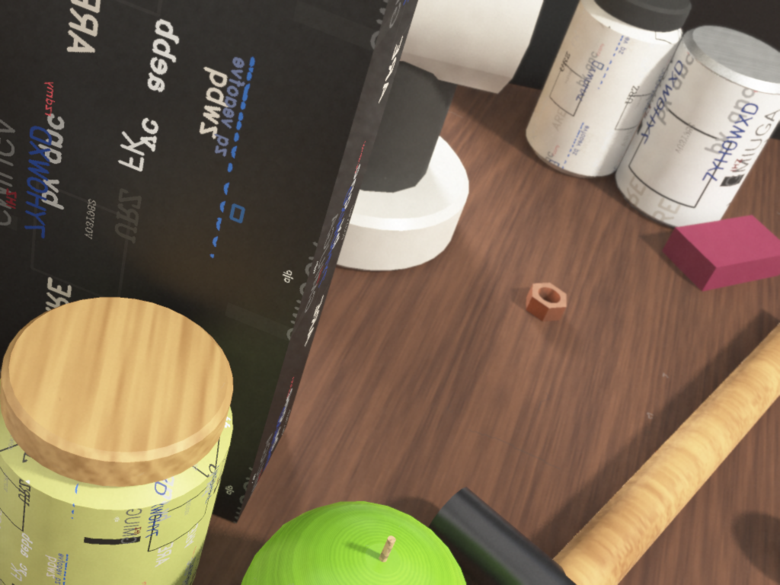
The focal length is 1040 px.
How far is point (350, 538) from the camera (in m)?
0.325
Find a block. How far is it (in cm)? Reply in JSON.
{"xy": [724, 252], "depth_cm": 62.1}
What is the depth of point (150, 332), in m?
0.328
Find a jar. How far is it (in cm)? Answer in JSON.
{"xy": [110, 445], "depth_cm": 29.1}
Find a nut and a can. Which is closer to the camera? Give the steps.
Nut: at (546, 302), depth ~ 55.0 cm
Can: at (702, 128), depth ~ 61.5 cm
Compare the depths: 55.0 < 61.5
Answer: nut
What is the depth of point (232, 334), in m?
0.346
